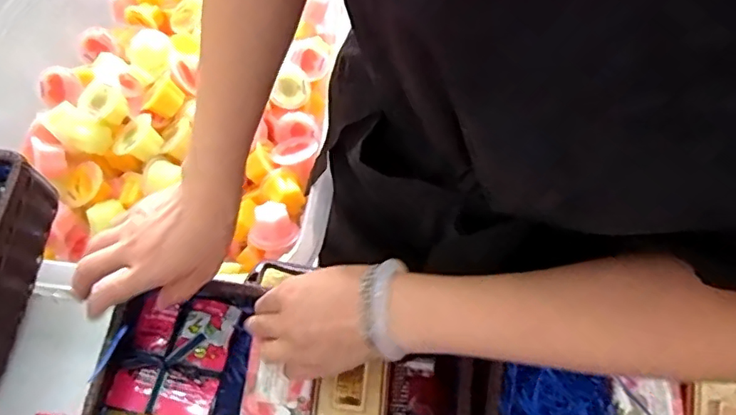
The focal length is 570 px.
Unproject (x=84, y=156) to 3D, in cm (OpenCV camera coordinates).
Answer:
(-41.1, -7.4, 78.8)

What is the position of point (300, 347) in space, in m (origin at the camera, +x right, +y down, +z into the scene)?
(-0.050, 0.102, 0.408)

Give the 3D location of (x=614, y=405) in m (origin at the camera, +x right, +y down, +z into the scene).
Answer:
(0.205, 0.167, 0.492)

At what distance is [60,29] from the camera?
84.9cm

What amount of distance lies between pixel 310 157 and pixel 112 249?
0.411 meters

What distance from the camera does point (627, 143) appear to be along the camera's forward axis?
0.632ft

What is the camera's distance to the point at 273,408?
464mm

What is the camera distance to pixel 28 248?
1.629 ft

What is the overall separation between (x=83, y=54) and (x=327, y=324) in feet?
2.471

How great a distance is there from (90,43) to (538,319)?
0.878m

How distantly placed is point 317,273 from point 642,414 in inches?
11.80

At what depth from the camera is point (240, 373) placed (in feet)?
1.602

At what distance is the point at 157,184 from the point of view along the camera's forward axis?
2.517ft

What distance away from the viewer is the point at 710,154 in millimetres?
168

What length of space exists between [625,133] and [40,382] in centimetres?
52.8

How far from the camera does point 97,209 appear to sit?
738mm

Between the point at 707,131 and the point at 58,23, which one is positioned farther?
the point at 58,23

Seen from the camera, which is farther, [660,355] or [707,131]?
[660,355]

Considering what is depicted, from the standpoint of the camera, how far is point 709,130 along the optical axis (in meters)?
0.165

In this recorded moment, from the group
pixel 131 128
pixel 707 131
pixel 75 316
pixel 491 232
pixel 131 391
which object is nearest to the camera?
pixel 707 131

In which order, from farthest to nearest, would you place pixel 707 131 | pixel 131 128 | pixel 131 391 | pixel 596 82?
pixel 131 128
pixel 131 391
pixel 596 82
pixel 707 131

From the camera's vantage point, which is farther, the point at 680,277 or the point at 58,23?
the point at 58,23

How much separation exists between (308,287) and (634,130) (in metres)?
0.266
